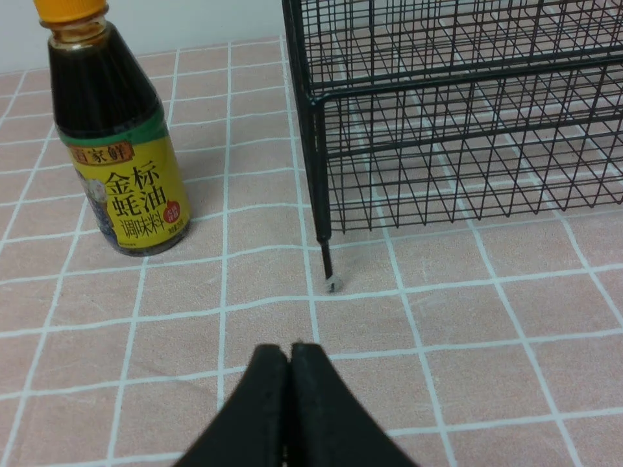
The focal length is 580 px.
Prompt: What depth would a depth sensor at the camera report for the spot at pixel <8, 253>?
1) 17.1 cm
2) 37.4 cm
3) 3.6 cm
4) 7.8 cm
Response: 2

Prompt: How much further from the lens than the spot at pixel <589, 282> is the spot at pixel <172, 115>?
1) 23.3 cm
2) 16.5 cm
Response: 2

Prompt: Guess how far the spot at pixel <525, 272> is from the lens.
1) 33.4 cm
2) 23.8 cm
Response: 1

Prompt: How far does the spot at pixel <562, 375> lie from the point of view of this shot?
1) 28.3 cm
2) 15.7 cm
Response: 1

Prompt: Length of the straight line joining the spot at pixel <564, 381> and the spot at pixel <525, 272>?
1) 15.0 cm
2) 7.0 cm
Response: 2

